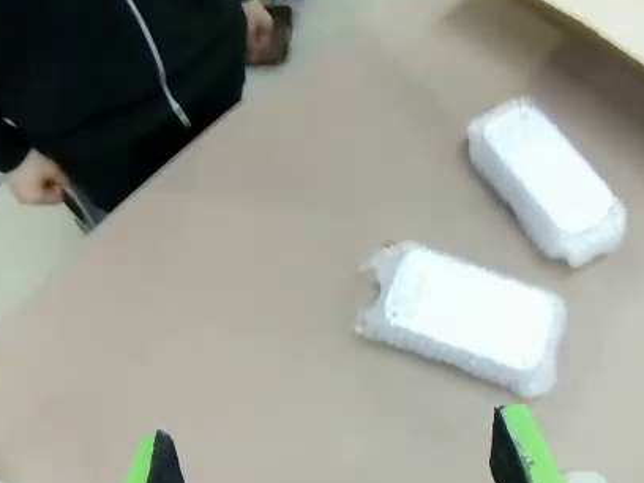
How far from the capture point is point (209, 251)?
1.784ft

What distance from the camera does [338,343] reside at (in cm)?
49.7

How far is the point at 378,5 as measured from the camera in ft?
2.218

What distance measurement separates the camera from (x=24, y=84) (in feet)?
1.784

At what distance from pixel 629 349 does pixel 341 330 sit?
0.892 feet

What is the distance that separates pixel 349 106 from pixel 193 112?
0.215 metres

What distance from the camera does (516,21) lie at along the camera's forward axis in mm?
655

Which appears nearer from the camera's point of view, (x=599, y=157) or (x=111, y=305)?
(x=111, y=305)

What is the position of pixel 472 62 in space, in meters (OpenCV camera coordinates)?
(0.175, -0.209, 0.628)

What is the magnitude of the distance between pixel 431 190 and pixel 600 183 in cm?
16.6

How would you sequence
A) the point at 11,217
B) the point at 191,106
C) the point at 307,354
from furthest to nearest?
the point at 11,217 > the point at 191,106 > the point at 307,354

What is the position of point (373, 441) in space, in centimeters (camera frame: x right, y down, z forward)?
(4.4, 16.7, 45.9)

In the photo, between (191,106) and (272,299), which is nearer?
(272,299)

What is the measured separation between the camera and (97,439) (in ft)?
1.540

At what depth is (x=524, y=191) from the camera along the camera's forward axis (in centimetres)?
50.0

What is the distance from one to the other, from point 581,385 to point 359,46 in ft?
1.452

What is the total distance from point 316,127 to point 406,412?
1.007ft

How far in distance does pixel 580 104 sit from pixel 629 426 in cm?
35.5

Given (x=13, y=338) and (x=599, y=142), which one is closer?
(x=13, y=338)

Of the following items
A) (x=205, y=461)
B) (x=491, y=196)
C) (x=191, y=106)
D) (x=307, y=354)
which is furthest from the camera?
(x=191, y=106)

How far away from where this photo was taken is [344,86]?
2.040 feet

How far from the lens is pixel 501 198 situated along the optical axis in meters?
0.549

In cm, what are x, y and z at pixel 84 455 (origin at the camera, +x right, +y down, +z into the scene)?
(-21.6, 19.3, 46.3)
